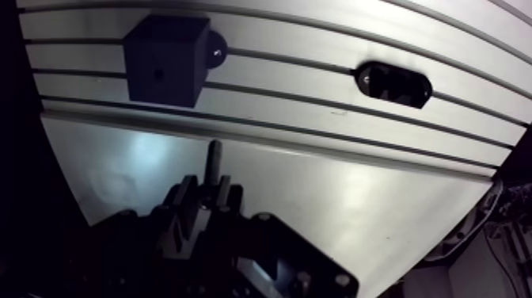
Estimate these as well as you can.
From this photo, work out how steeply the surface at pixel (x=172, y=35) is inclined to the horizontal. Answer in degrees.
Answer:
85°
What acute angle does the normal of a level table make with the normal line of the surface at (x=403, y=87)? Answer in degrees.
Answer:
65°
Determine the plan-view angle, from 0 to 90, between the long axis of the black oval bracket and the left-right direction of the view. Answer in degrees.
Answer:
3°
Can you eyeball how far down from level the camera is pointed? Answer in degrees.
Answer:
50°
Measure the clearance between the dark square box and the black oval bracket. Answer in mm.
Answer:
163mm
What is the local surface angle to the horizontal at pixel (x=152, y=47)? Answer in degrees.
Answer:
2°
